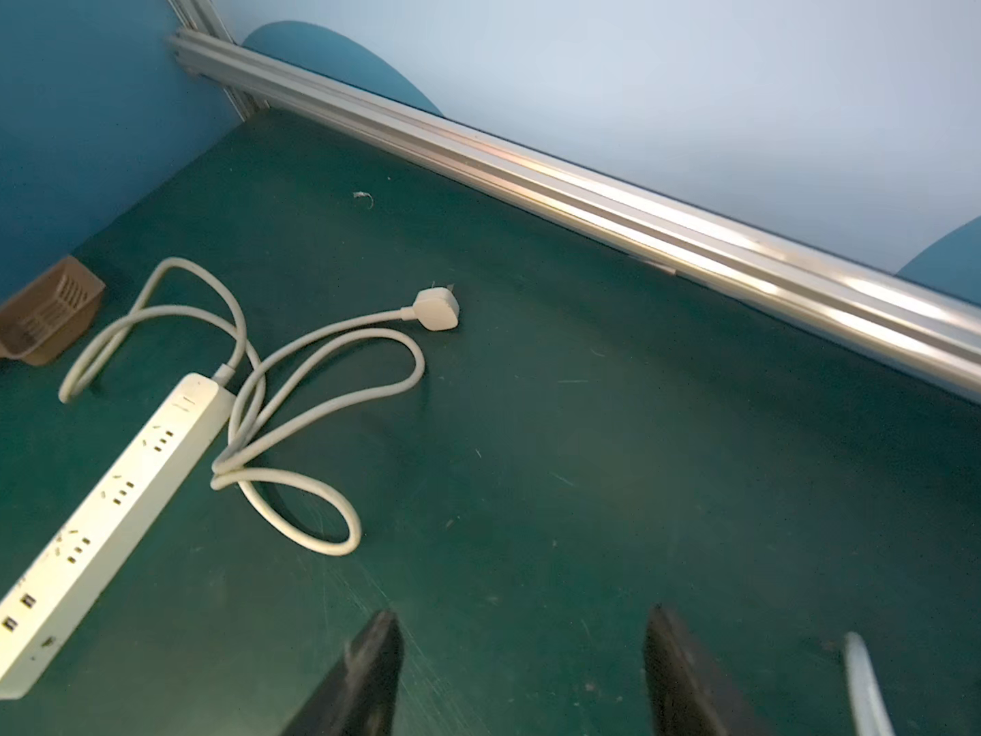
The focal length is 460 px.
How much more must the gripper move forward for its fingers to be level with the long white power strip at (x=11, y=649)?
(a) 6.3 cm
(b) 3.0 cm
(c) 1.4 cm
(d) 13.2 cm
(d) 13.2 cm
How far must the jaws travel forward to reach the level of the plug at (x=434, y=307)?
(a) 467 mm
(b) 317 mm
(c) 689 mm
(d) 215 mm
(b) 317 mm
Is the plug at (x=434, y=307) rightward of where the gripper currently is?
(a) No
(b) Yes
(a) No
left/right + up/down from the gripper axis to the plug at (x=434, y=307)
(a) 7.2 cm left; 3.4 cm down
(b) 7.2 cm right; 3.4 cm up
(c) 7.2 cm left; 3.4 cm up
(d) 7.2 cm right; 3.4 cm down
(a) 7.2 cm left; 3.4 cm down
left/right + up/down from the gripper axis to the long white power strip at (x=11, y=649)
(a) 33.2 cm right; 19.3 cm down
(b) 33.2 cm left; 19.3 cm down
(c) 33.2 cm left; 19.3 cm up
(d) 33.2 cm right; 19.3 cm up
(b) 33.2 cm left; 19.3 cm down
